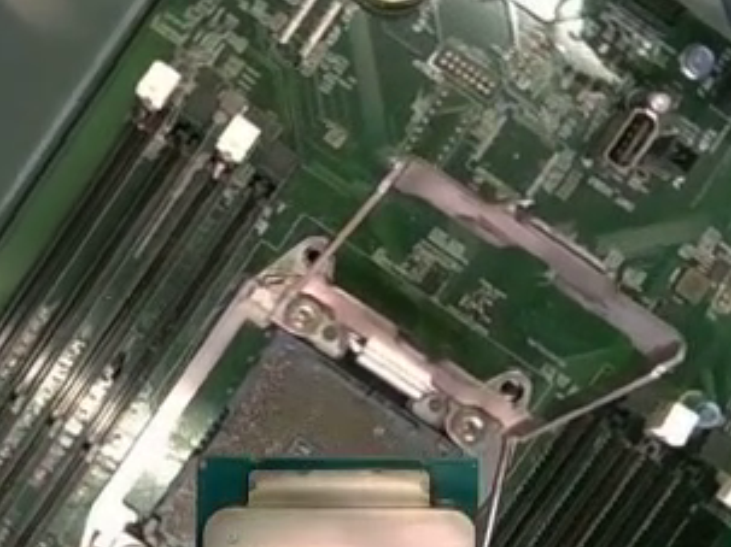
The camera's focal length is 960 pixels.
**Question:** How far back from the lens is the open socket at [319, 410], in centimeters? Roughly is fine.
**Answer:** I'd estimate 22 cm.

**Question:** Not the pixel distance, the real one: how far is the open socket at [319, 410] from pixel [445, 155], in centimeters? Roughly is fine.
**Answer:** Close to 7 cm.

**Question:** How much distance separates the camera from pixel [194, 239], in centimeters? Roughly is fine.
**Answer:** Depth: 22 cm.

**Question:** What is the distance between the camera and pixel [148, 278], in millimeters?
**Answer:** Maybe 217 mm.

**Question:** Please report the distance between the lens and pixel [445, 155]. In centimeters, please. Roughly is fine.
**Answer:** I'd estimate 23 cm.

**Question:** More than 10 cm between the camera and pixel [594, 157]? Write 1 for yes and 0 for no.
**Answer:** 1

